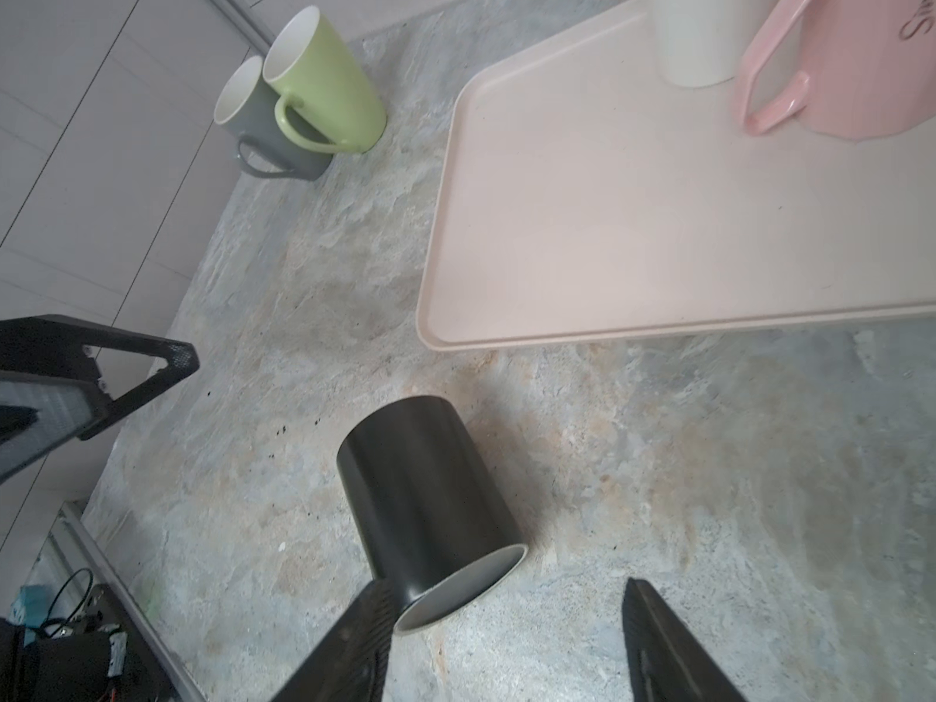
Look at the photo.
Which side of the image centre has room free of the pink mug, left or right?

Left

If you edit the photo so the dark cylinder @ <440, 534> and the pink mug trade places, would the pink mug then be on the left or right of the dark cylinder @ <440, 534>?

Left

